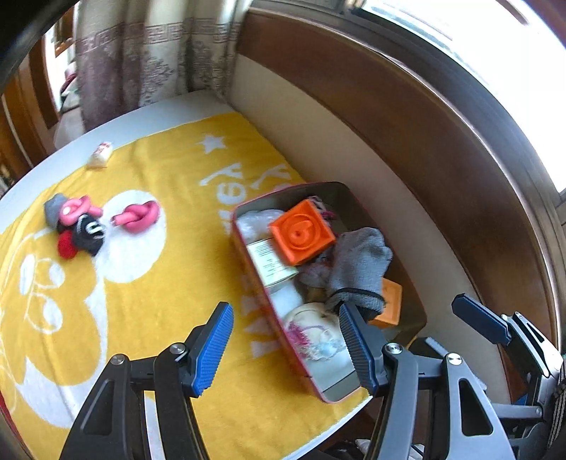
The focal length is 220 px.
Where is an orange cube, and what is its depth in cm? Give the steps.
Position in the image: (302, 235)
Edge pixels: (277, 249), (324, 218)
Span in pixels = sqrt((324 - 277)**2 + (249 - 218)**2) = 56 px
True span ~ 5.9 cm
Distance from the camera = focal length * true span / span in pixels = 220 * 5.9 / 56 = 23.2 cm
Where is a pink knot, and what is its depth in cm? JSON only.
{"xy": [138, 216], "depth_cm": 24.8}
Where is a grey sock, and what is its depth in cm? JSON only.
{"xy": [360, 268], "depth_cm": 20.1}
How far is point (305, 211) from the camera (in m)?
0.226
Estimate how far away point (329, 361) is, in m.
0.238
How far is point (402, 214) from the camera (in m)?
0.259
